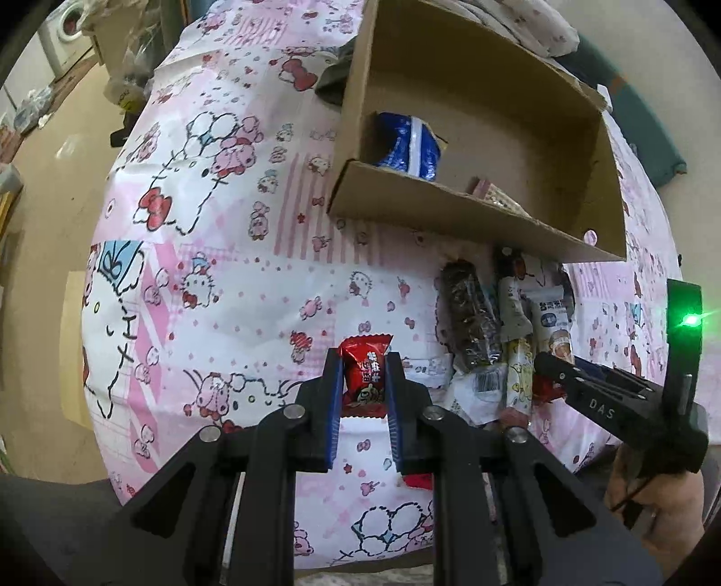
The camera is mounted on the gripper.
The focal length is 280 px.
Question: The spot at pixel (576,396) or the spot at pixel (464,252), which one's closer?
Answer: the spot at pixel (576,396)

Question: Estimate, in the real 3D scene, the distance from the spot at pixel (428,489) to the spot at pixel (576,396).
Answer: approximately 118 mm

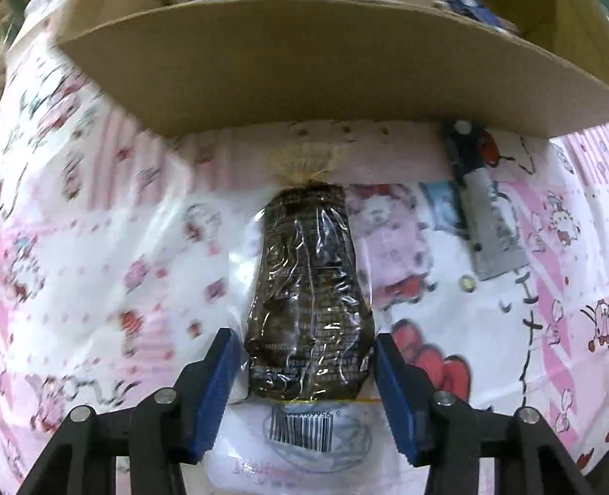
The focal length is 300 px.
Question: Estimate, in the real 3D scene, the distance from the spot at pixel (316,85) to the spot at pixel (135,238).
Answer: approximately 108 mm

